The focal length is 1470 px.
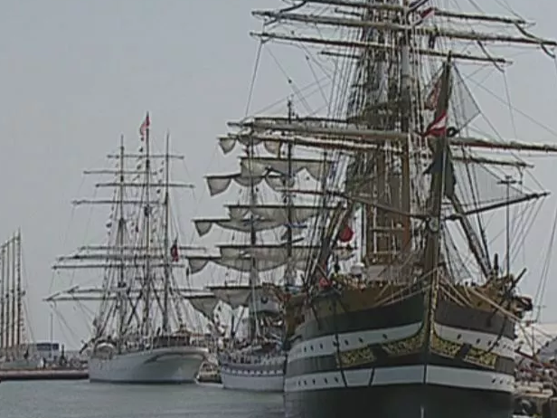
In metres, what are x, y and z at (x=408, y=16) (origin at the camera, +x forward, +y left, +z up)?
(63.18, -5.58, 8.26)

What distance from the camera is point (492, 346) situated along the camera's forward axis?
168 feet

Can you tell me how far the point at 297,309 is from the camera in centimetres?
6642

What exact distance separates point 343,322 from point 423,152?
835 centimetres

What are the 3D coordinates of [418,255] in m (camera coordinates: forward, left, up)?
(52.29, -4.98, -1.66)

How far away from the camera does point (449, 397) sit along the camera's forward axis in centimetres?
4893

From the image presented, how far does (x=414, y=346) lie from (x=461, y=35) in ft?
59.8

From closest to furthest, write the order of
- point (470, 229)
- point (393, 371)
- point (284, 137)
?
point (393, 371) → point (470, 229) → point (284, 137)

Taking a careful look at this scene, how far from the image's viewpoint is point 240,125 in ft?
202

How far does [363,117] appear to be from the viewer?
67.1 metres

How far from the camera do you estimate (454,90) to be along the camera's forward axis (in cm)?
5818

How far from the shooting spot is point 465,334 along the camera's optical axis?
49.8 metres

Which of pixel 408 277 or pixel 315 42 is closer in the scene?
pixel 408 277

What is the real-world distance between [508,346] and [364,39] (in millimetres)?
20521

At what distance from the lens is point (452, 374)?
161 ft

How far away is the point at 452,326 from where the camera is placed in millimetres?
49281

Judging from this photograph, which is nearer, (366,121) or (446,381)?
(446,381)

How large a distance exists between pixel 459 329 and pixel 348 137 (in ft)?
41.0

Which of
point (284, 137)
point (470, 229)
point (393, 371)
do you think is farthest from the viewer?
point (284, 137)

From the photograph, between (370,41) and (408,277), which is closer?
(408,277)

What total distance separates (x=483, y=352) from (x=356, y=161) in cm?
1817

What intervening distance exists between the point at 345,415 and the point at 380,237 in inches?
648

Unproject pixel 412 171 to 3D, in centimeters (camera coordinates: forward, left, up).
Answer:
(5569, -509, 142)
